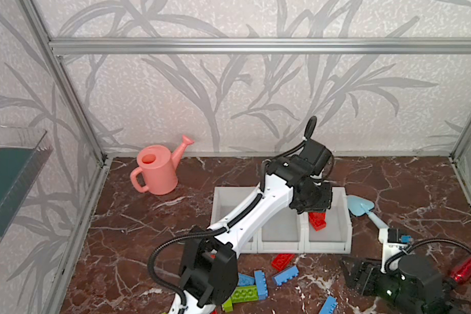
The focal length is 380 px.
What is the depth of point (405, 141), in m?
1.248
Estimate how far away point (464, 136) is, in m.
1.196
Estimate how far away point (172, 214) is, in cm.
108.4
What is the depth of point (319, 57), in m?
1.015
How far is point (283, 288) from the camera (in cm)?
93.6
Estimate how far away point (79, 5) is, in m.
0.895
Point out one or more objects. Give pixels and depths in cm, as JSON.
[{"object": "blue lego", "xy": [293, 272], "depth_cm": 93.6}, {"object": "red lego near bin", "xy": [281, 262], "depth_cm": 95.6}, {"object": "blue lego right tilted", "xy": [329, 306], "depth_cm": 87.8}, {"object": "pink watering can", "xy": [159, 167], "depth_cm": 105.6}, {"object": "blue lego upright", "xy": [259, 278], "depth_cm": 93.7}]
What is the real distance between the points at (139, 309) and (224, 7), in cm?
75.7
